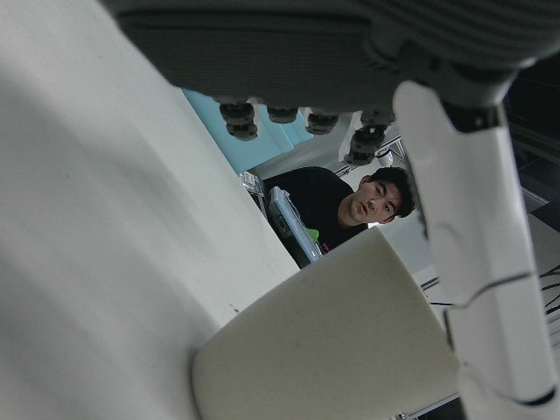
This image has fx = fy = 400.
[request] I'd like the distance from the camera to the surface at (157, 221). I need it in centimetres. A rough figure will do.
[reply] 24 centimeters
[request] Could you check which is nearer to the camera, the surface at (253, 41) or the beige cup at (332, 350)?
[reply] the surface at (253, 41)
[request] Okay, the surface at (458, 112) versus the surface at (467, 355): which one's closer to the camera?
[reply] the surface at (458, 112)
